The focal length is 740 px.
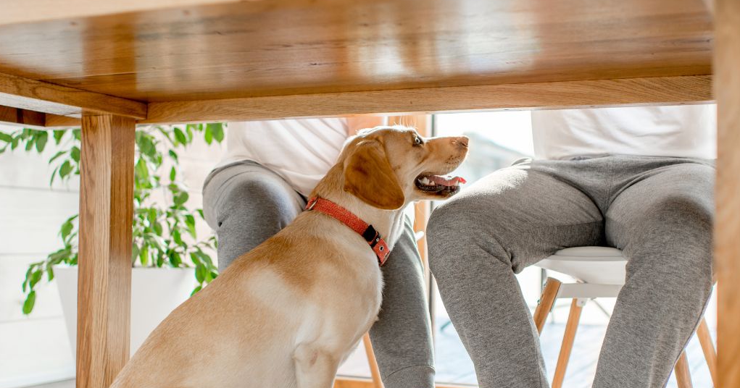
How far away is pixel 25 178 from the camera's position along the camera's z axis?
3.12m

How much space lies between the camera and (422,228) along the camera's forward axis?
291cm

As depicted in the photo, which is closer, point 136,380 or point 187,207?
point 136,380

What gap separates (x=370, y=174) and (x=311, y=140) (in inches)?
24.7

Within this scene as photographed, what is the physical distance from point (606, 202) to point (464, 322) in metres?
0.49

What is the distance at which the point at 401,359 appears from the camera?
1.67 m

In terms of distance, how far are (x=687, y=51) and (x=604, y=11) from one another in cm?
33

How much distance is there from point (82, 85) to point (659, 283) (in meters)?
1.22

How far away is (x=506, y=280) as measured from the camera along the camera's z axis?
1392mm

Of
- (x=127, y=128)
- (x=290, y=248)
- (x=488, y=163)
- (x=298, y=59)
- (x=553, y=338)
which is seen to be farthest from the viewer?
(x=553, y=338)

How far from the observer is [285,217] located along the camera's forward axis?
1.82m

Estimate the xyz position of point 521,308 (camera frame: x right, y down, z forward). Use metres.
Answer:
(0.28, 0.22, 1.37)

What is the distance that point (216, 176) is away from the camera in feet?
6.46

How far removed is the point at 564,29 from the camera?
3.34 ft

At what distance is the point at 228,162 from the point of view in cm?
202

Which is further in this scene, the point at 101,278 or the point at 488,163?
the point at 488,163

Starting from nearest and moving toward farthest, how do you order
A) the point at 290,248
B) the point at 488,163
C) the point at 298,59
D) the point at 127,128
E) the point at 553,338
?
the point at 298,59 → the point at 290,248 → the point at 127,128 → the point at 488,163 → the point at 553,338

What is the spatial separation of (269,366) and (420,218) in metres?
1.58

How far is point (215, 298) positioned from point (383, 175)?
41 centimetres

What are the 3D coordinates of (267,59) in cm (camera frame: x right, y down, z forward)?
(-17, -23, 126)

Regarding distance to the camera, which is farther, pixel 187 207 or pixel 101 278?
pixel 187 207

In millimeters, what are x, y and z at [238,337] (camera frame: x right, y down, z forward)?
(-242, 266, 1367)

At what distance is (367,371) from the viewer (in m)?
3.03
